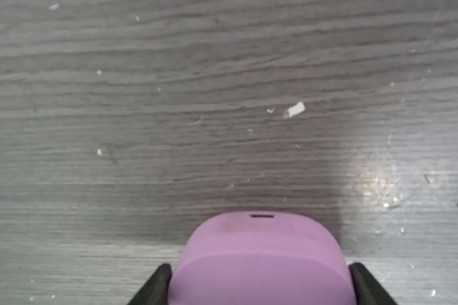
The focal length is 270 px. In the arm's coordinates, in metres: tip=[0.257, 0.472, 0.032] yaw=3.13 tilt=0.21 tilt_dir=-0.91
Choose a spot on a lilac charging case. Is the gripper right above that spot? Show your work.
Lilac charging case: at (260, 288)
Where the gripper would land: (261, 277)
Error right in the image: about 0.002 m
Error up in the image: about 0.010 m (as if seen from straight overhead; perspective puts the point's pixel below the landing spot)
Image right, in the arm's axes = (cos(yaw), sin(yaw)) = (cos(3.13), sin(3.13)) = (-1.000, 0.012)
Image up, in the arm's axes = (-sin(yaw), cos(yaw)) = (-0.012, -1.000)
Move = error right * image right + error up * image up = 0.002 * (-1.000, 0.012) + 0.010 * (-0.012, -1.000) = (-0.002, -0.010) m
Target = tip + move = (0.257, 0.472) + (-0.002, -0.010) = (0.255, 0.462) m
Length of the move = sqrt((-0.002)^2 + (-0.010)^2) = 0.010 m
Lined up (within 0.02 m)? 0.010 < 0.02, so yes
